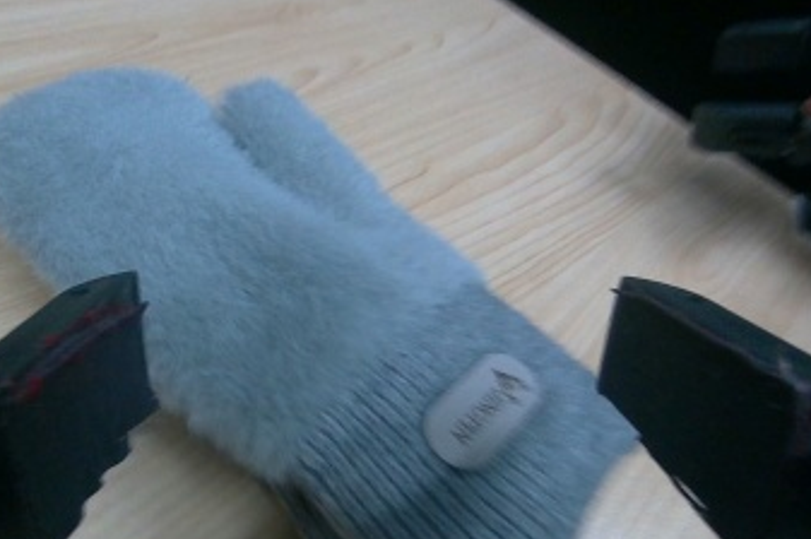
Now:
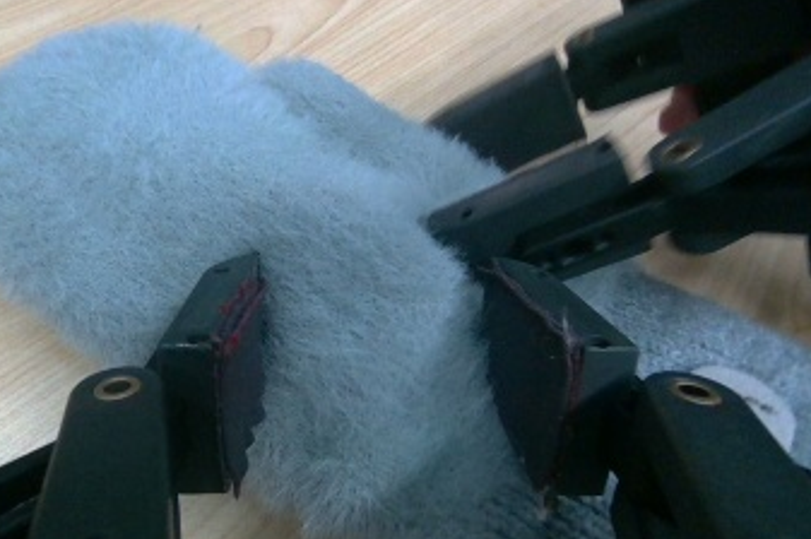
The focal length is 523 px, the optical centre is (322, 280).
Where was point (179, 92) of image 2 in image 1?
[162, 118]
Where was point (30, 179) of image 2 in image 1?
[43, 159]
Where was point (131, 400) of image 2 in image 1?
on the gripper
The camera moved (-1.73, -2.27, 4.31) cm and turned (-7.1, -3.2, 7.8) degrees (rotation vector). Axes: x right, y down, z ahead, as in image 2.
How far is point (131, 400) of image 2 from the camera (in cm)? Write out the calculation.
In image 1: it moves with the camera, so can't triangulate
Estimated depth ~ 6.4 cm
